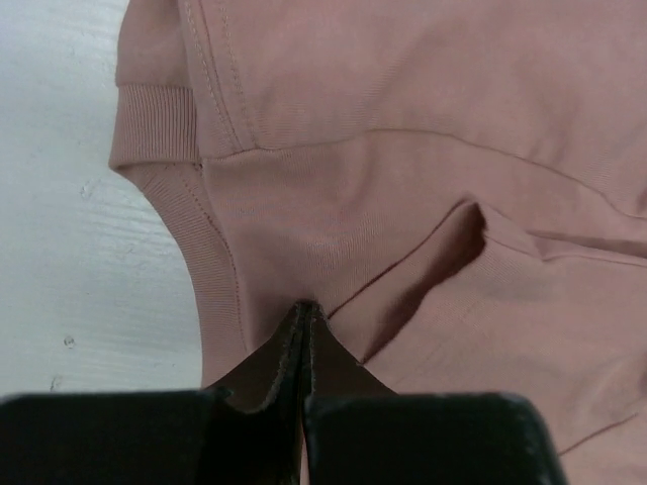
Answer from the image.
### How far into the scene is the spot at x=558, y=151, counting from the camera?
Depth: 14.5 centimeters.

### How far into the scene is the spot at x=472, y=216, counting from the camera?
Depth: 14.5 centimeters.

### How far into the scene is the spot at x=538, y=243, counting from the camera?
Depth: 15.2 centimeters.

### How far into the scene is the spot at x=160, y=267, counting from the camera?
Depth: 14.9 centimeters.

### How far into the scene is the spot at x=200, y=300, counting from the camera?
Depth: 15.2 centimeters.

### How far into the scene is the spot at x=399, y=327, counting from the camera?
Depth: 15.6 centimeters.

